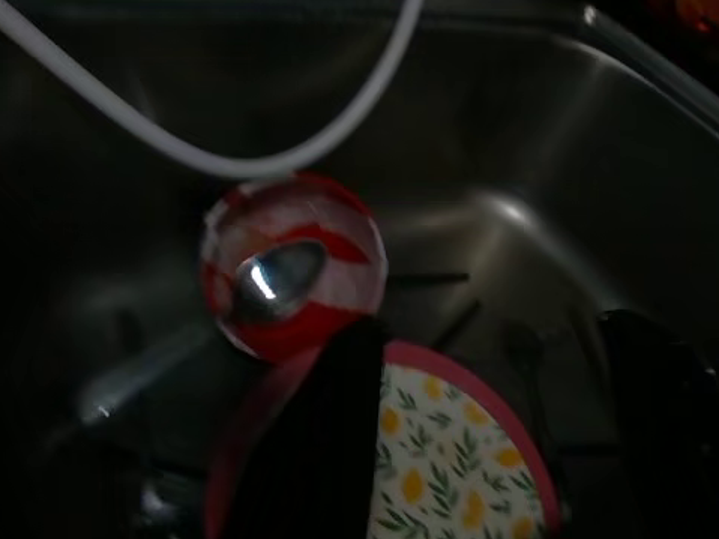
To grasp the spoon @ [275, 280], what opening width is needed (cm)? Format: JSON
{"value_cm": 5}
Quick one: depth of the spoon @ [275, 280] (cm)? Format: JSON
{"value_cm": 37}
